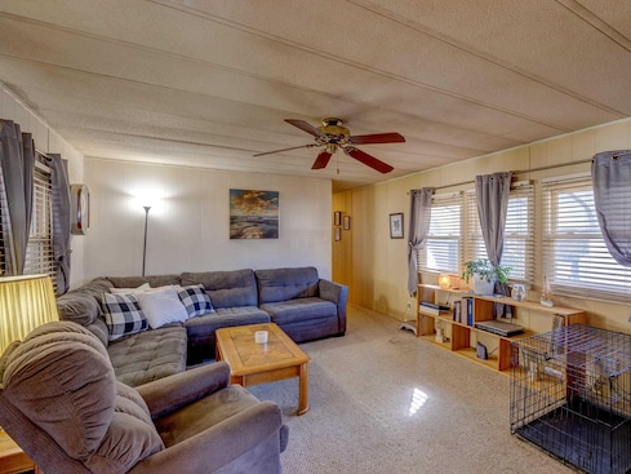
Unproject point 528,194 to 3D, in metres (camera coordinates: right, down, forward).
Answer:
(2.28, -0.46, 3.20)

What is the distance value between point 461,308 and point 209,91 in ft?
10.9

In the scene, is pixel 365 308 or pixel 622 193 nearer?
pixel 622 193

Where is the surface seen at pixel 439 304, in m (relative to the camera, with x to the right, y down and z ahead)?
(1.74, 0.93, 4.32)

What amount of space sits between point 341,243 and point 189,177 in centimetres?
341

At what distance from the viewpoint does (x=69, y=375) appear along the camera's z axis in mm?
1130

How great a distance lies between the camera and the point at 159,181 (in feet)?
15.6

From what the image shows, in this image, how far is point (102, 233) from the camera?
4538 mm

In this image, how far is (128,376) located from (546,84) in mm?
3448

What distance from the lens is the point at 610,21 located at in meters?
1.34

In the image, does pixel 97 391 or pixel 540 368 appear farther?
pixel 540 368

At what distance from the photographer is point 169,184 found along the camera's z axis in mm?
4801

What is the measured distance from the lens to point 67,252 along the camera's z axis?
3.43m

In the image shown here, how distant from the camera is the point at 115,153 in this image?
13.8ft

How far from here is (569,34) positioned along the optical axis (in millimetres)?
1448

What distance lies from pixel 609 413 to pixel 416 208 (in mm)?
3109

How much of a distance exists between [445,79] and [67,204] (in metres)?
3.48

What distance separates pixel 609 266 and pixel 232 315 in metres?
3.85

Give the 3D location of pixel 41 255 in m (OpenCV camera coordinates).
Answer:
(-2.33, 0.15, 3.14)

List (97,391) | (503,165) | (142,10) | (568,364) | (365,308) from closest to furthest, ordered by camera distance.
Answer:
(97,391)
(142,10)
(568,364)
(503,165)
(365,308)

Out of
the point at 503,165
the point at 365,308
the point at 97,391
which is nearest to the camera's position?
the point at 97,391

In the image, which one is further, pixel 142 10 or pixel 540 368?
pixel 540 368

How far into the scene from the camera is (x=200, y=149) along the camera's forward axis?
151 inches
